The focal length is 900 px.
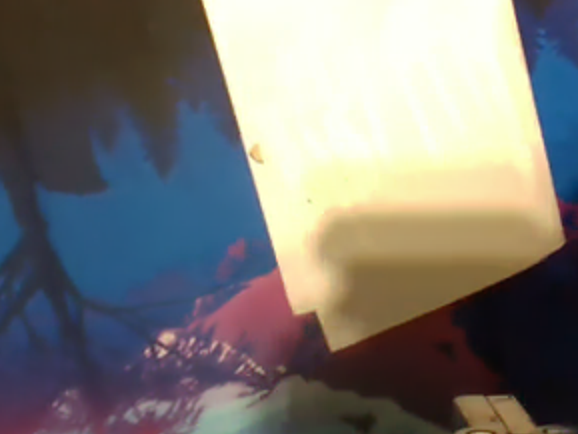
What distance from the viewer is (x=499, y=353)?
0.474 m

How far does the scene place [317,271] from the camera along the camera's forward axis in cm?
40.9

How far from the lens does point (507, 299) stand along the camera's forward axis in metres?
0.470

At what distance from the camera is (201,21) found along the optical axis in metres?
0.452

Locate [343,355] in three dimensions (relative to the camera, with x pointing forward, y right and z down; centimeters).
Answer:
(47.5, 2.9, 7.3)

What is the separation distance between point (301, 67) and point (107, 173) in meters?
0.120

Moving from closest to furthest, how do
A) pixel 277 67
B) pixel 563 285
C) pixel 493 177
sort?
pixel 277 67
pixel 493 177
pixel 563 285

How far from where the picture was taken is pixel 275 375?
47.7cm

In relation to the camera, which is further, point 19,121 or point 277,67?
point 19,121

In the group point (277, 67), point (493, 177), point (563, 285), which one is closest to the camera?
point (277, 67)

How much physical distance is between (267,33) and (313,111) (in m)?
0.040

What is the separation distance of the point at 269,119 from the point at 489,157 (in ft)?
0.368

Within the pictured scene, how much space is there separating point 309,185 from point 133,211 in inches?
4.12

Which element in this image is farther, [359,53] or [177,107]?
[177,107]

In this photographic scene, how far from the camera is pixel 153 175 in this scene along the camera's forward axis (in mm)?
463

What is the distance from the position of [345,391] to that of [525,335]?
0.100 metres

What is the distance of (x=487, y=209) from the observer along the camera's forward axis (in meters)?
0.436

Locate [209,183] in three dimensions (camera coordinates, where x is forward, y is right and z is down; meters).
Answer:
(0.463, -0.041, -0.017)

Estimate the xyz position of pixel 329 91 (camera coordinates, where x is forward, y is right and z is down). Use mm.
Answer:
(413, 18, -58)

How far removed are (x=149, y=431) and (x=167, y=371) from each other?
3.4 centimetres

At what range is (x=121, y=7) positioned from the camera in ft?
1.481

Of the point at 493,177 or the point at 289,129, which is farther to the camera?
the point at 493,177

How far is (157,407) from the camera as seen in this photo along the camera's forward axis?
480 mm
